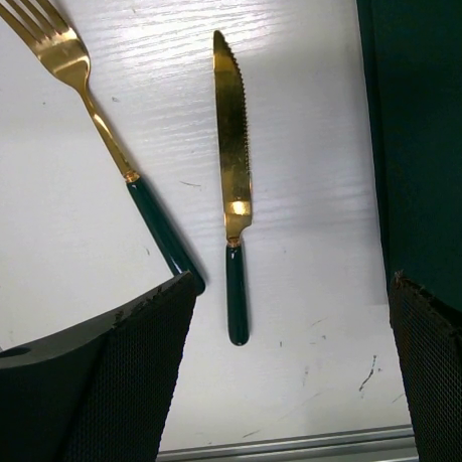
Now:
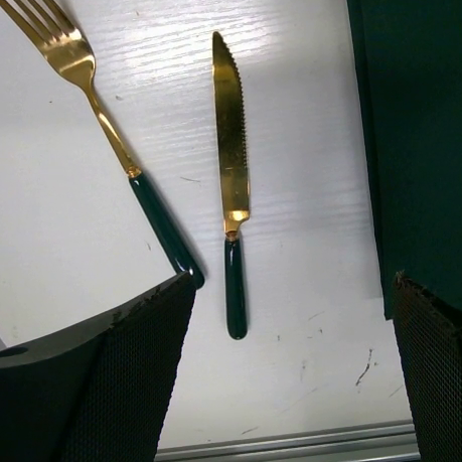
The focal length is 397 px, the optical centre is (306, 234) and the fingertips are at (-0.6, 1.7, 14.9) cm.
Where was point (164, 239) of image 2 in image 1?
[163, 244]
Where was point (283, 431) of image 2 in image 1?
[285, 434]
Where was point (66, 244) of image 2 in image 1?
[63, 249]
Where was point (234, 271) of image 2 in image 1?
[235, 276]
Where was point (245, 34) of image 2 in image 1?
[247, 33]
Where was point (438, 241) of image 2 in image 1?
[446, 247]
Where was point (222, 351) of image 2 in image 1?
[224, 356]
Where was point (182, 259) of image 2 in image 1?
[182, 264]
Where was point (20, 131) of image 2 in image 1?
[13, 134]
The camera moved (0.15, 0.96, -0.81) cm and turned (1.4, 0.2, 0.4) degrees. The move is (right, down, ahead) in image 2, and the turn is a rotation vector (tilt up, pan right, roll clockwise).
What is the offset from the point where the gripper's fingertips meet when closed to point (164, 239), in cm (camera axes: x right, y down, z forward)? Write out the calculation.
In image 1: (163, 244)
Lens distortion: small
Without the rotation = (163, 244) rotated by (-1.4, -0.2, -0.4) degrees = (161, 255)
Disparity in y = 255 - 239 = 16 px
Pixels from centre = 255 - 234 = 21 px
Depth = (focal length * move down - pixels from centre * move ahead) / disparity = (397 * 0.96 - 21 * (-0.81)) / 16 = (381.12 - (-17.01)) / 16 = 398.13 / 16 = 24.9 cm
Right of the camera = (x - centre x) * depth / focal length = (164 - 306) * 24.9 / 397 = -8.9 cm
Down from the camera = (y - centre y) * depth / focal length = (239 - 234) * 24.9 / 397 = 0.3 cm
Offset = (right, down, depth) - fingertips = (-8.9, 0.3, 24.9) - (-0.6, 1.7, 14.9) = (-8.3, -1.4, 10.0) cm
Between the fingers? no
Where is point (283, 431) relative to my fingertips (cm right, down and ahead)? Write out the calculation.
In image 1: (285, 434)
Lens distortion: small
Without the rotation = (285, 434) rotated by (-1.4, -0.2, -0.4) degrees = (285, 447)
Disparity in y = 447 - 431 = 16 px
Pixels from centre = 447 - 234 = 213 px
Depth = (focal length * move down - pixels from centre * move ahead) / disparity = (397 * 0.96 - 213 * (-0.81)) / 16 = (381.12 - (-172.53)) / 16 = 553.65 / 16 = 34.6 cm
Right of the camera = (x - centre x) * depth / focal length = (283 - 306) * 34.6 / 397 = -2.0 cm
Down from the camera = (y - centre y) * depth / focal length = (431 - 234) * 34.6 / 397 = 17.2 cm
Offset = (right, down, depth) - fingertips = (-2.0, 17.2, 34.6) - (-0.6, 1.7, 14.9) = (-1.4, 15.5, 19.7) cm
Between the fingers? no
